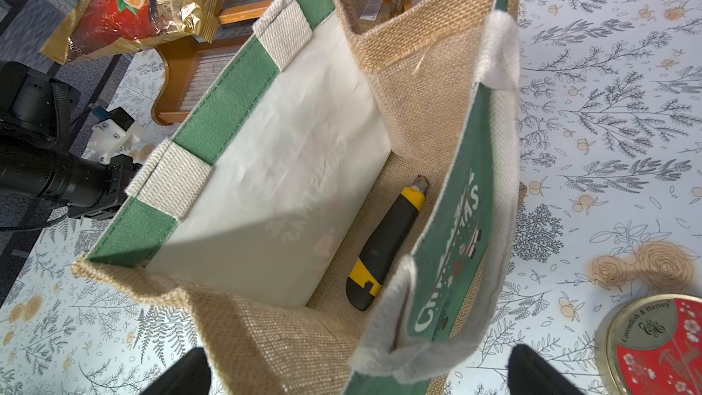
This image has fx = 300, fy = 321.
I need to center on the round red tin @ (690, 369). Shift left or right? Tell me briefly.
Right, judging by the image.
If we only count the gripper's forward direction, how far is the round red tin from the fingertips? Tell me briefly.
Estimated 81 mm.
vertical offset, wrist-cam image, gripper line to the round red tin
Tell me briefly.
About 118 mm down.
